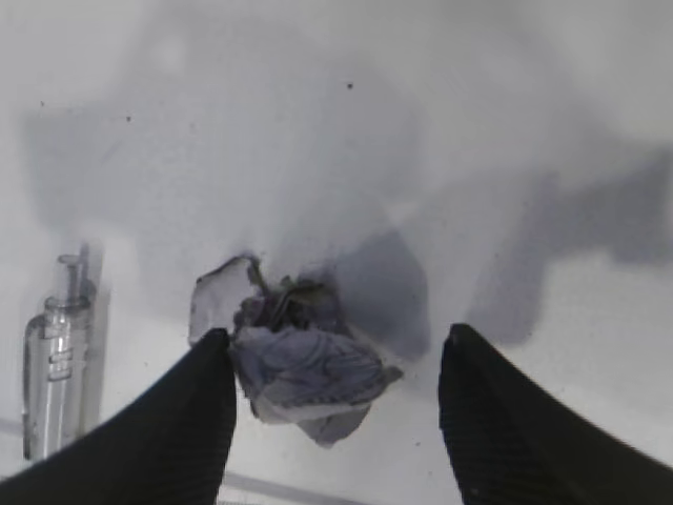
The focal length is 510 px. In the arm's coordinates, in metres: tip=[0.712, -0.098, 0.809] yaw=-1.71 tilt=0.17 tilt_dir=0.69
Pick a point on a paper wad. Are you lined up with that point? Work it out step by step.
Paper wad: at (301, 362)
Going straight down, the gripper lands at: (333, 341)
Gap right in the image ≈ -0.006 m
Gap up in the image ≈ 0.004 m
Image right, in the arm's axes = (cos(yaw), sin(yaw)) = (cos(-1.71), sin(-1.71)) = (-0.139, -0.990)
Image up, in the arm's axes = (-sin(yaw), cos(yaw)) = (0.990, -0.139)
Move = gap right · image right + gap up · image up = -0.006 · (-0.139, -0.990) + 0.004 · (0.990, -0.139) = (0.005, 0.005) m
Target = tip + move = (0.712, -0.098) + (0.005, 0.005) = (0.717, -0.093) m
Distance to move = √(0.005² + 0.005²) = 0.007 m
Lined up (within 0.02 m)? 0.007 < 0.02, so yes
